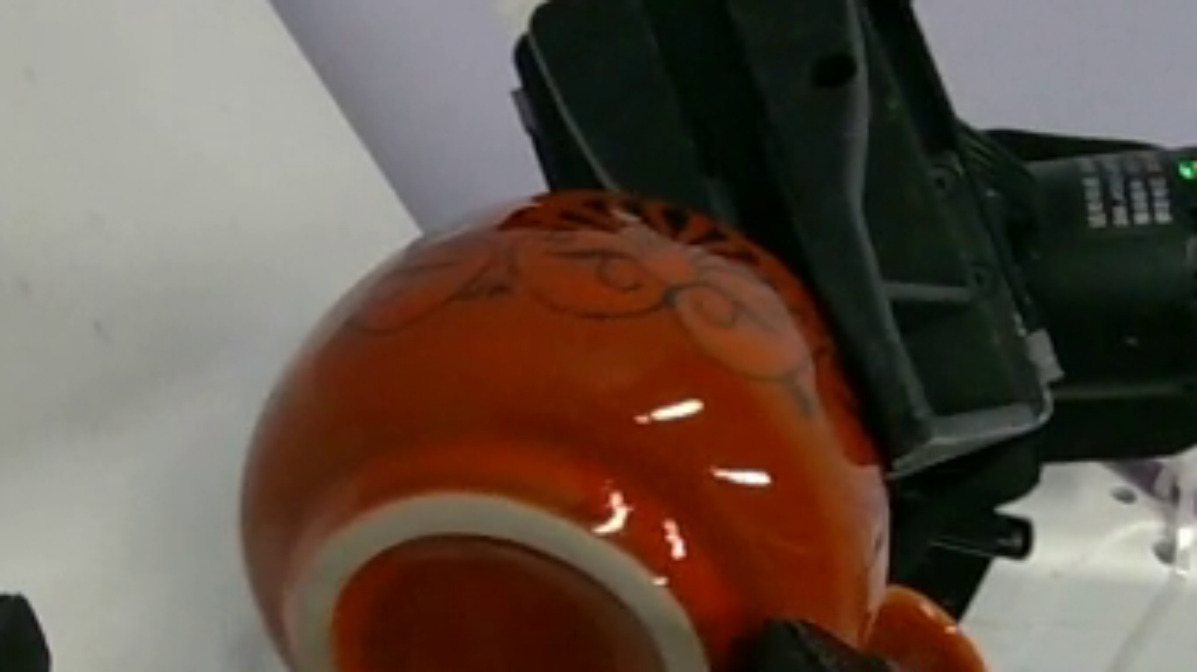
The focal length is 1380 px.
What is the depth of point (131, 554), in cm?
55.1
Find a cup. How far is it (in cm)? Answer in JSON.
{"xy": [565, 453], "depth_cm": 14.9}
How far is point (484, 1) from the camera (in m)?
0.794
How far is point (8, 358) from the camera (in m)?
0.549
